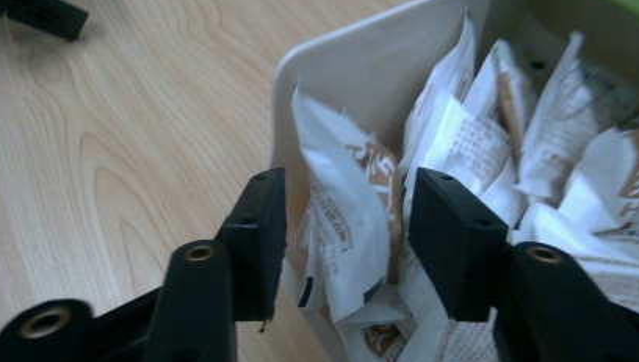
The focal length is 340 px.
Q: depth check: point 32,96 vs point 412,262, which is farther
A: point 32,96
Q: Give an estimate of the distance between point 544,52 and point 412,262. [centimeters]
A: 11.7 cm
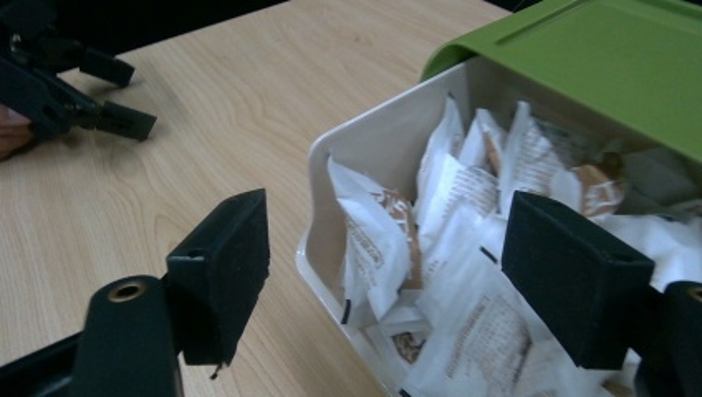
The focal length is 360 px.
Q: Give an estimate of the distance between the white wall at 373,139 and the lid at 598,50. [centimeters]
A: 10.8 cm
